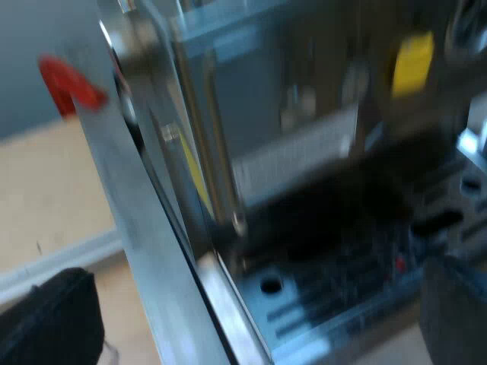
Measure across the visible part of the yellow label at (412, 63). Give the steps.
Physical size ≈ 3.2 cm
Endpoints: (406, 95), (418, 36)
Size in the image = √((418 − 406)² + (95 − 36)²) = 60 px
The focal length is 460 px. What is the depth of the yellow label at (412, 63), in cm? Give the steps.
Depth = focal length × physical size / size in the image = 460 × 3.2 / 60 = 24.5 cm
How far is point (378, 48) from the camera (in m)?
0.21
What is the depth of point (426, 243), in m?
0.41
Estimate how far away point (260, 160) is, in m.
0.22
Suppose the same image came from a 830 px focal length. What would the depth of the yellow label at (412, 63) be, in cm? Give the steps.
Depth = focal length × physical size / size in the image = 830 × 3.2 / 60 = 44.3 cm
